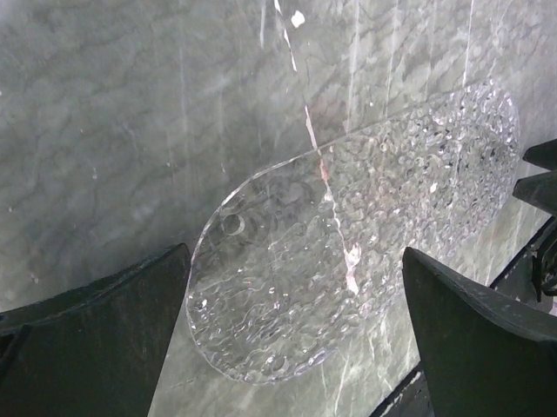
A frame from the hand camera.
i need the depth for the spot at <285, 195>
17.9 cm
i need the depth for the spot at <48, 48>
11.9 cm
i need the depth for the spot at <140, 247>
14.7 cm
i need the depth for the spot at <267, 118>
16.6 cm
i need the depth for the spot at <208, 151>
15.4 cm
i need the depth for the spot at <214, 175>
15.8 cm
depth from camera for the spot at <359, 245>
21.5 cm
